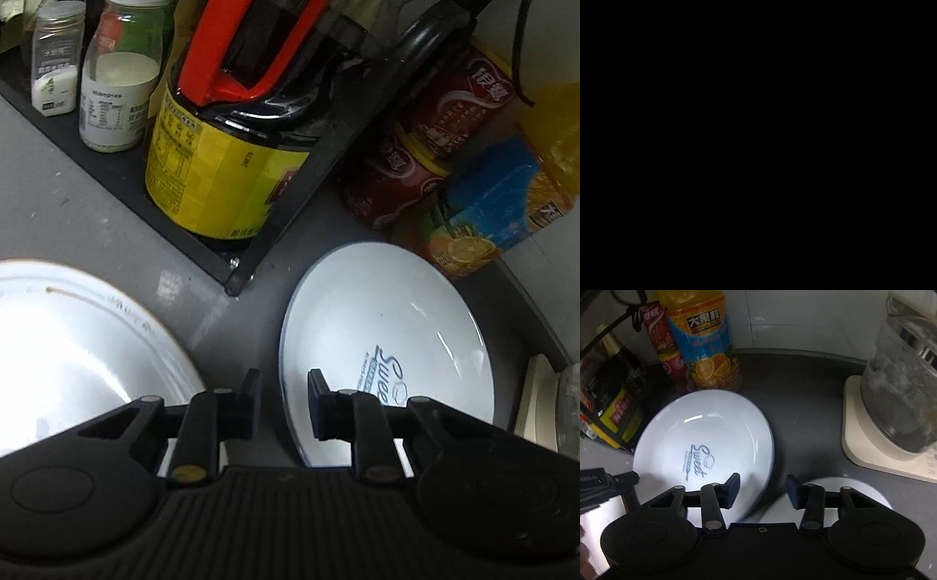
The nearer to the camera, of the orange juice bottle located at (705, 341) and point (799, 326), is the orange juice bottle located at (705, 341).
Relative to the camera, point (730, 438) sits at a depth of 0.216 m.
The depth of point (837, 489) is 0.160 m.
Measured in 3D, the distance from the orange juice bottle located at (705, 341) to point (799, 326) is 0.148 m.
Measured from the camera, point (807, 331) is 0.219 m away.
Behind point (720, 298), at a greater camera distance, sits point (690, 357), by 0.050 m.
